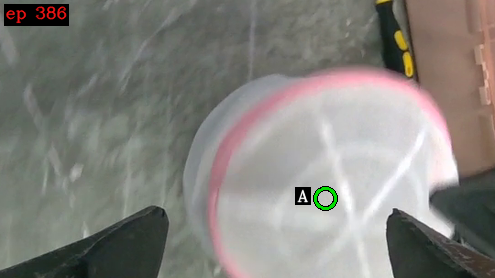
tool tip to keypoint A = 6 centimeters
